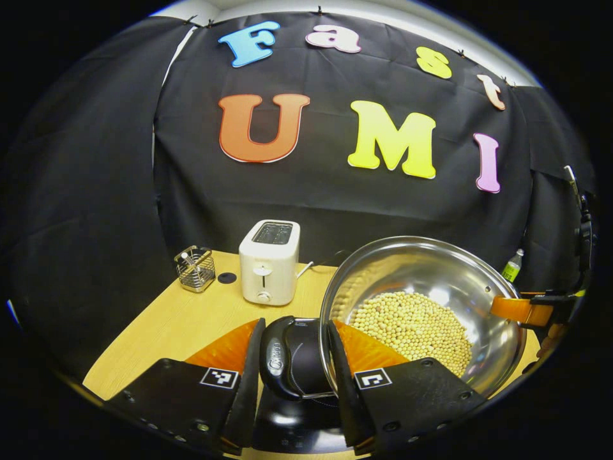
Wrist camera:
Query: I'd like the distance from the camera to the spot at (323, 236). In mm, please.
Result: That's 703 mm.
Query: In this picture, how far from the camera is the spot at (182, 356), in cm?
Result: The camera is 24.7 cm from the spot at (182, 356).
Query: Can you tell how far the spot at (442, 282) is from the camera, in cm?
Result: I'd say 22.0 cm.
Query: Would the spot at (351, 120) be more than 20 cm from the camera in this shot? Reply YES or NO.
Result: YES
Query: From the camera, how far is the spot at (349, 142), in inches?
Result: Its depth is about 23.9 in.
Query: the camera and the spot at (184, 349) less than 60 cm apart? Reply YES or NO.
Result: YES
